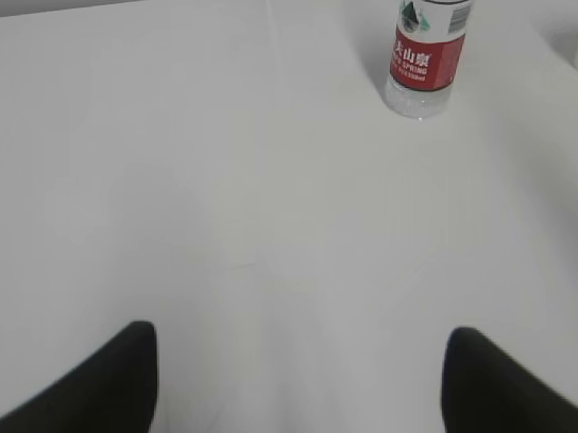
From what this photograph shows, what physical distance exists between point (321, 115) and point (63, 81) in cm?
26.6

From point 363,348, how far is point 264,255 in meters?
0.101

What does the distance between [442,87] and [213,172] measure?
8.48 inches

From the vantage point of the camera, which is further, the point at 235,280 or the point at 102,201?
the point at 102,201

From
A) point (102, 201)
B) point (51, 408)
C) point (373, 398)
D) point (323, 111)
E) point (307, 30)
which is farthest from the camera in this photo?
point (307, 30)

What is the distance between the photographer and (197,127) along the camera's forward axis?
0.486 metres

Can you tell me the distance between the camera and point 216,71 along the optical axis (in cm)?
54.2

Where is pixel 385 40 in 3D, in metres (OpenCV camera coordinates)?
(0.105, -0.192, 0.570)

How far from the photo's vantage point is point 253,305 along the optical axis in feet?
1.198

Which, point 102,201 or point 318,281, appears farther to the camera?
point 102,201

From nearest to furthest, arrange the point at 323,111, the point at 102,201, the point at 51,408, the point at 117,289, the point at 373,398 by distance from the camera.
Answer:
the point at 51,408
the point at 373,398
the point at 117,289
the point at 102,201
the point at 323,111

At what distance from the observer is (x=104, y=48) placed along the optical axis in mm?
571

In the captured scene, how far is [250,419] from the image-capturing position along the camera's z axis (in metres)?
0.316

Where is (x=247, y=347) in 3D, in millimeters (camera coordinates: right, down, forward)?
(-28, 86, 345)

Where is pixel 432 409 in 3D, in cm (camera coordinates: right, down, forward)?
(8.7, 11.6, 31.8)

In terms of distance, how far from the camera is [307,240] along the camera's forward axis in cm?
40.0

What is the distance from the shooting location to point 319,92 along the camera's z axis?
515 millimetres

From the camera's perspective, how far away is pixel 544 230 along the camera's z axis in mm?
400

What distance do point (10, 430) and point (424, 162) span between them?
1.353ft

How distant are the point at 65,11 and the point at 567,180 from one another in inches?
22.47

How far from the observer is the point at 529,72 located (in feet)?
1.730

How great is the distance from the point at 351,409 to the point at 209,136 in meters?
0.271

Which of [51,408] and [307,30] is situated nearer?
[51,408]
